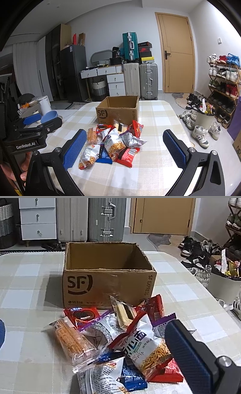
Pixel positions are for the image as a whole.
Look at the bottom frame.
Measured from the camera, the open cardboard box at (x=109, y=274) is 15.8 inches away.
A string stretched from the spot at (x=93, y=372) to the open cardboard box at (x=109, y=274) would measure 8.2 inches.
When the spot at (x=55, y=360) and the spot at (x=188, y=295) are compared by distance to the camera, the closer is the spot at (x=55, y=360).
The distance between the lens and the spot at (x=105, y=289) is 16.5 inches.
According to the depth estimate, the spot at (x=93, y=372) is 10.7 inches from the camera.
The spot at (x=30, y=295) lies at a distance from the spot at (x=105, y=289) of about 8.2 inches.
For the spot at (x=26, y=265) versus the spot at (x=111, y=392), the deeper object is the spot at (x=26, y=265).
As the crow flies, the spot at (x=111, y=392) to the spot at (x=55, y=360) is 5.8 inches.
